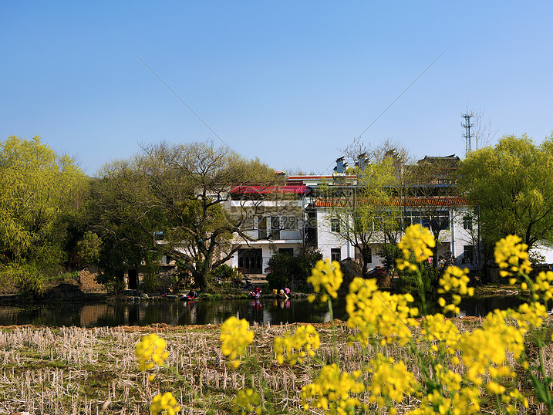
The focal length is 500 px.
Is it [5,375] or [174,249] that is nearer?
[5,375]

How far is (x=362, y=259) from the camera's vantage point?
38539 mm

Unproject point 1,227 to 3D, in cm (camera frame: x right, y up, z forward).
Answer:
(-1553, -111, 2882)

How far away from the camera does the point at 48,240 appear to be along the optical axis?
30.9m

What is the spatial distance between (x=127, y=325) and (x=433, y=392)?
57.8 ft

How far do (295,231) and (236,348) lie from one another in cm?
4248

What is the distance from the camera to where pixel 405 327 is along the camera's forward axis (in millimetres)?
2949

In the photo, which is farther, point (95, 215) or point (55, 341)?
point (95, 215)

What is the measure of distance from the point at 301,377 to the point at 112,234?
89.0ft

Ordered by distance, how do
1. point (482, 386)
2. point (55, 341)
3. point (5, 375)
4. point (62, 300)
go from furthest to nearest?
point (62, 300), point (55, 341), point (5, 375), point (482, 386)

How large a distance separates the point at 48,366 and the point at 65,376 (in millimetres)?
1107

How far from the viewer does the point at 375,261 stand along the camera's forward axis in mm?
43617

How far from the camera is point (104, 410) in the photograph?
264 inches

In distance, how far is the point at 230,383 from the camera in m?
7.70

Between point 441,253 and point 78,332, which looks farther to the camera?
point 441,253

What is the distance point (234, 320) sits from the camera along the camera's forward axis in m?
2.99

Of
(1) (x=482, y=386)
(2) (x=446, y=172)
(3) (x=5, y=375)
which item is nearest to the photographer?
(1) (x=482, y=386)

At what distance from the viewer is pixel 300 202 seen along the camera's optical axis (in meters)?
42.0

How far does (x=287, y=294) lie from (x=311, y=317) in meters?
9.45

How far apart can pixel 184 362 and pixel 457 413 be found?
717 centimetres

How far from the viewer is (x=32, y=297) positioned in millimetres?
30025

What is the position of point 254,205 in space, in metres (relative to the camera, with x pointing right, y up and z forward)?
(-1.32, 0.12, 30.79)

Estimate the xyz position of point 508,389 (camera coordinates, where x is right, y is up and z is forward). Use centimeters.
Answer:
(331, -259, 709)
